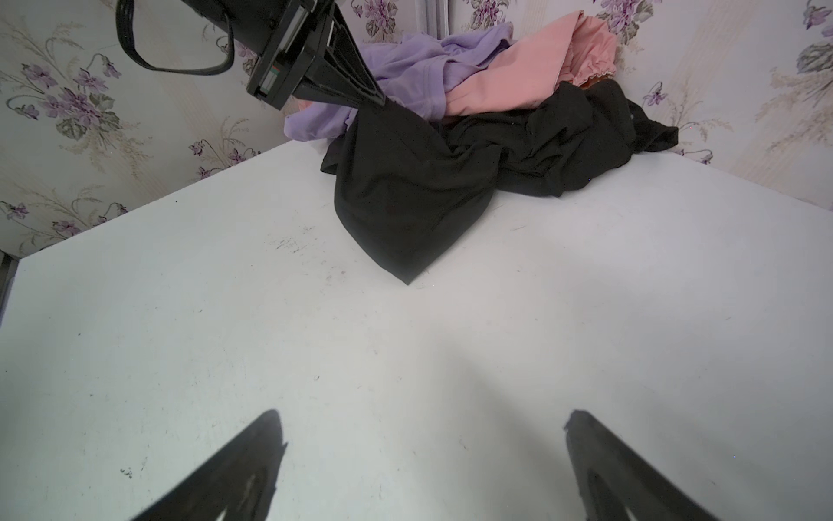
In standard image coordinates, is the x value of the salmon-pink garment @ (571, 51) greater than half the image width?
Yes
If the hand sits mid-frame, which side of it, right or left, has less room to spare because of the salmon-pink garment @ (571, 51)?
Right
